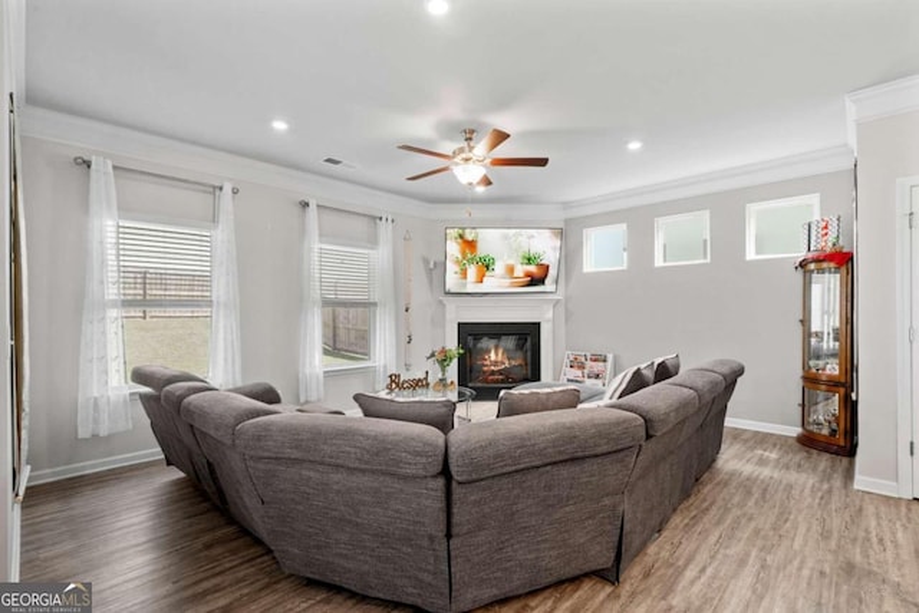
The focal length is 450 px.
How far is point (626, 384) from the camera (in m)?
2.991
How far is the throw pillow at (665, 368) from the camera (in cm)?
338.6
